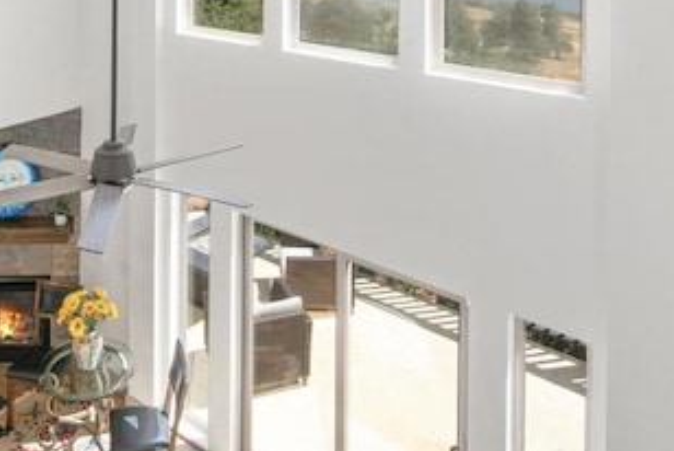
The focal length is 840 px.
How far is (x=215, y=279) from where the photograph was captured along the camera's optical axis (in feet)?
21.2

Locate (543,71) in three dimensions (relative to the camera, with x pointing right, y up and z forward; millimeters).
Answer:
(1059, 809, 4558)

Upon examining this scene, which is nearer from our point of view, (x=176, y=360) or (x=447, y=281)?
(x=447, y=281)

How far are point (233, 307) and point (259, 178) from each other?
3.85ft

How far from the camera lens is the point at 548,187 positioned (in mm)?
4393

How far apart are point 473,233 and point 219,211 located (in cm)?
229

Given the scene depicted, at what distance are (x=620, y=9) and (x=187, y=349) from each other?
14.1ft

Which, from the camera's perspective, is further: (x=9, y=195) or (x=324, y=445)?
(x=324, y=445)

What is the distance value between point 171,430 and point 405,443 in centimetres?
170

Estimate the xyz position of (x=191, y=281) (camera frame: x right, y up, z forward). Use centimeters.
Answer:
(-120, -46, 679)

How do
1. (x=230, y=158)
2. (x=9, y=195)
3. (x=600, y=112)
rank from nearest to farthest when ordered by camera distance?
(x=9, y=195) → (x=600, y=112) → (x=230, y=158)

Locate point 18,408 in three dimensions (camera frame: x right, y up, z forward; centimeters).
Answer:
(-278, -161, 704)

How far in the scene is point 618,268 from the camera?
408cm

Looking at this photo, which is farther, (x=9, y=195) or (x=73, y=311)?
(x=73, y=311)

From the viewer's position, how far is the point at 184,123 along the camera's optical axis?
6.24 metres

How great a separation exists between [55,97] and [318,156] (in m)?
2.57

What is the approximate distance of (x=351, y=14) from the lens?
210 inches

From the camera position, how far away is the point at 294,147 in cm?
555

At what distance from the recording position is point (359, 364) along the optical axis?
5873 mm

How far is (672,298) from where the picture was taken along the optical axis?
13.0 feet

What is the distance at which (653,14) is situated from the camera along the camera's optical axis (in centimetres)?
386

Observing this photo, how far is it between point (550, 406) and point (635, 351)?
0.90m

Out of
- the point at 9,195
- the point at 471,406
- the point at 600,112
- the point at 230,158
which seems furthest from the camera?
the point at 230,158
